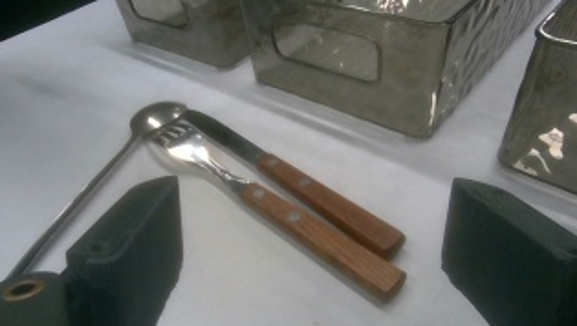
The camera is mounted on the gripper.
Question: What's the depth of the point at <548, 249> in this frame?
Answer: 0.070m.

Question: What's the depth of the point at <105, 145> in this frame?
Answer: 0.288m.

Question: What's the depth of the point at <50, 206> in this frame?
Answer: 0.248m.

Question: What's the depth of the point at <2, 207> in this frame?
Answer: 0.252m.

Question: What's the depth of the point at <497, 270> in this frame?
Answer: 0.083m.

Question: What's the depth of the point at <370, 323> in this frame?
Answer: 0.171m.

